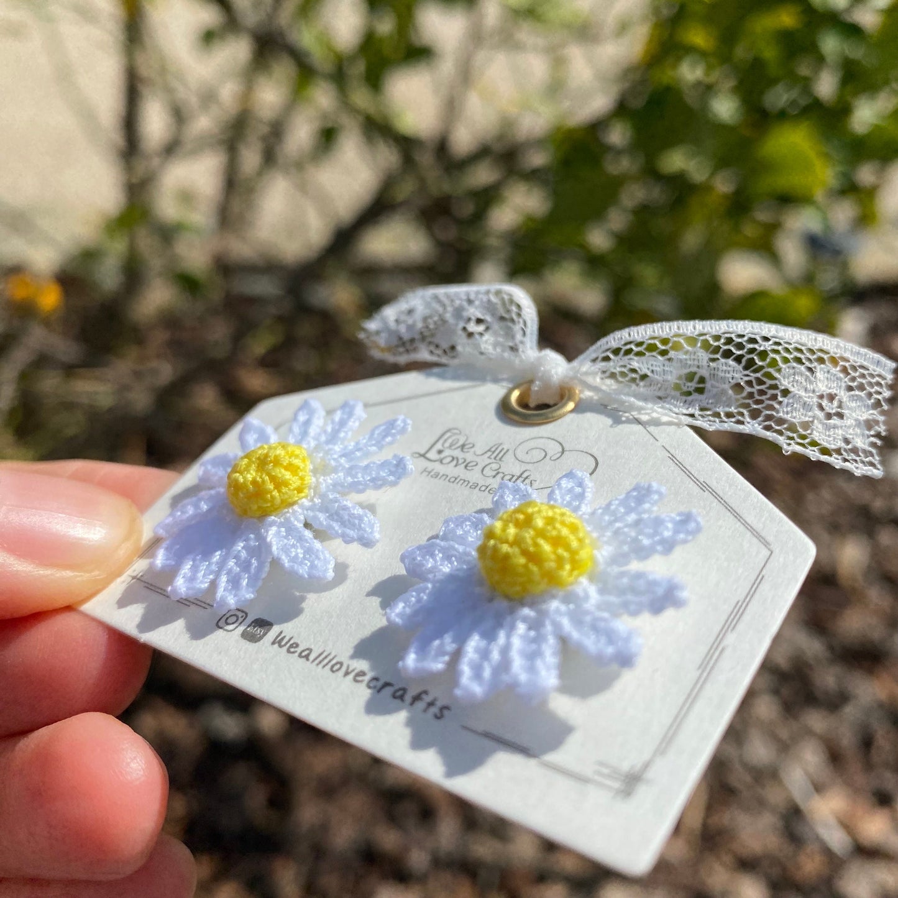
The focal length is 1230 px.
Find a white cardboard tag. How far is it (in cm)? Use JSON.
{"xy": [508, 744], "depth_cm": 11.7}
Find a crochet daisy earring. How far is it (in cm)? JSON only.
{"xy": [537, 586], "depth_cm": 12.1}
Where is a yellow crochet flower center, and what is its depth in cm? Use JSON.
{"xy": [534, 550], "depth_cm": 12.1}
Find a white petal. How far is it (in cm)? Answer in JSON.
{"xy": [484, 655], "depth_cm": 12.0}
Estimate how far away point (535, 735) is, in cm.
11.7
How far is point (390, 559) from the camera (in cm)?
13.5
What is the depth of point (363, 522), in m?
0.135
